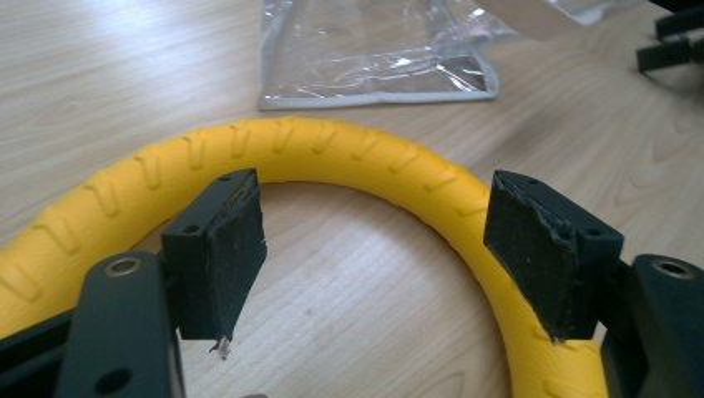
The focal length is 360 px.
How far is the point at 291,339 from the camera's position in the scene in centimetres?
18.5

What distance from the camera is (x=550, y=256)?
7.8cm

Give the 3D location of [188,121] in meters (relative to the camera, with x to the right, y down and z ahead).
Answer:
(-0.118, -0.056, 0.261)

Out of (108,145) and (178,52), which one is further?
(178,52)

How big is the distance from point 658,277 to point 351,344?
148mm

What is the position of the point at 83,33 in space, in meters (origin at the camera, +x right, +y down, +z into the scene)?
(-0.227, -0.140, 0.303)

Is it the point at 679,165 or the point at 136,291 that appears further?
the point at 679,165

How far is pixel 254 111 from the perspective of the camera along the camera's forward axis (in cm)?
27.5

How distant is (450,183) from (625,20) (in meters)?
0.418

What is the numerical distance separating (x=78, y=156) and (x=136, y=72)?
0.296 feet

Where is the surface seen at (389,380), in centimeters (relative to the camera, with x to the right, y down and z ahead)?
(2.0, 9.1, 17.9)

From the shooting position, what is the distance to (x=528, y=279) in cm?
8.6

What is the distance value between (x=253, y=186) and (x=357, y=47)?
278mm

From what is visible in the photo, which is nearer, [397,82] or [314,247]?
[314,247]

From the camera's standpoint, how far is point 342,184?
234 millimetres

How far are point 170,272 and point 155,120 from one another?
22.6 cm

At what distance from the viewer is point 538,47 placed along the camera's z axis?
0.380m

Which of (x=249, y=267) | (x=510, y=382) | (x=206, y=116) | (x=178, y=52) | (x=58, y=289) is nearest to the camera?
(x=249, y=267)

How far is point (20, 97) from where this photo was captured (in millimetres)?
256

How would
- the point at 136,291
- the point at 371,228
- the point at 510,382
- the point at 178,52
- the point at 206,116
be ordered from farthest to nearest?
the point at 178,52
the point at 206,116
the point at 371,228
the point at 510,382
the point at 136,291

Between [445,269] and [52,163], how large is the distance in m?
0.257

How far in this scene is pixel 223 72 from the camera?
11.72 inches

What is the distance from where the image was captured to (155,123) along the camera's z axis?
0.842 feet
